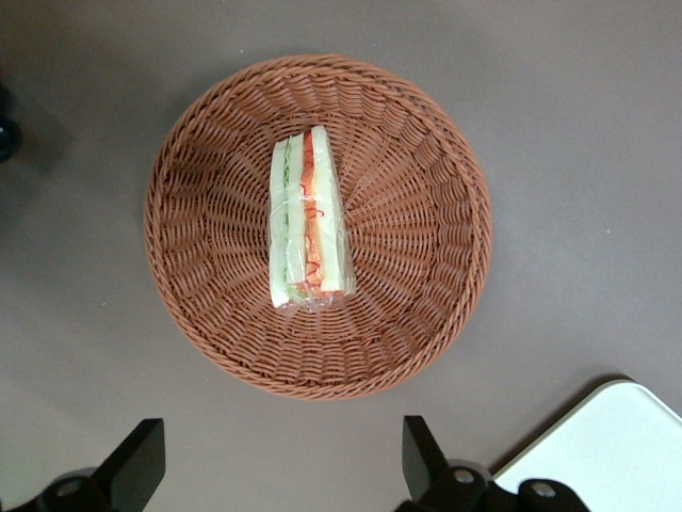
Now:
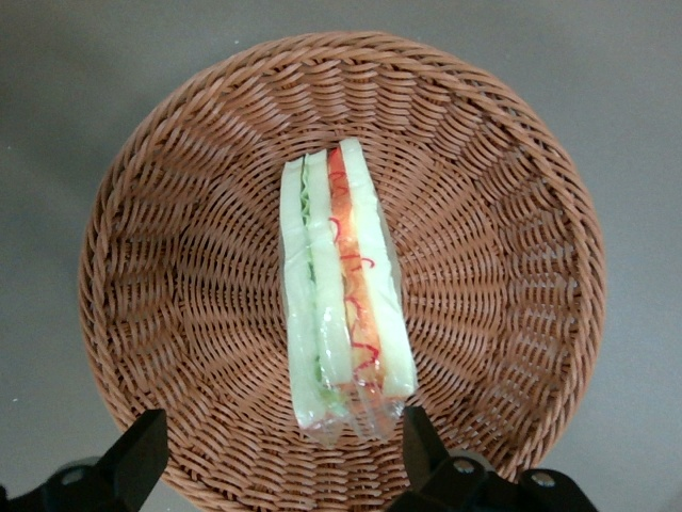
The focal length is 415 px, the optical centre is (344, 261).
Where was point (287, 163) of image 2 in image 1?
[277, 143]
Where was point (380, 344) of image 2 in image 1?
[322, 261]
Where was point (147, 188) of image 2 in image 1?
[184, 162]
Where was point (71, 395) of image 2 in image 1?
[140, 301]
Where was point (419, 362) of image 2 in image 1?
[372, 282]
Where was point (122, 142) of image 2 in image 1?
[164, 126]
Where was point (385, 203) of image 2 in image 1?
[347, 169]
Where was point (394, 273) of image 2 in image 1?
[335, 220]
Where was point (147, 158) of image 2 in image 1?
[183, 143]
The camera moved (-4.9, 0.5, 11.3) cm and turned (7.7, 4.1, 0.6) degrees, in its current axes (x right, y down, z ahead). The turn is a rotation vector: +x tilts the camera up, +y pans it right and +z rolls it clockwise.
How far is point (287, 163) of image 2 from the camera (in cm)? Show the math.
Same point in image 1: (277, 143)
Lens distortion: small
Corrected for the turn = (277, 143) rotated by (-7.7, -4.1, -0.6) degrees = (248, 201)
Parallax in x = 248 − 287 = -39 px
Pixels from centre = 248 − 344 = -96 px
Depth = (focal length × move right − pixels from centre × move ahead) / parallax = (415 × (-4.9) − (-96) × 11.3) / (-39) = (-2033.5 − (-1084.8)) / (-39) = -948.7 / (-39) = 24.3 cm
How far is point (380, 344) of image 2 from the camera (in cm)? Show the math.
Same point in image 1: (322, 261)
Lens distortion: small
Corrected for the turn = (322, 261) rotated by (-7.7, -4.1, -0.6) degrees = (292, 318)
Parallax in x = 292 − 380 = -88 px
Pixels from centre = 292 − 344 = -52 px
Depth = (focal length × move right − pixels from centre × move ahead) / parallax = (415 × (-4.9) − (-52) × 11.3) / (-88) = (-2033.5 − (-587.6)) / (-88) = -1445.9 / (-88) = 16.4 cm
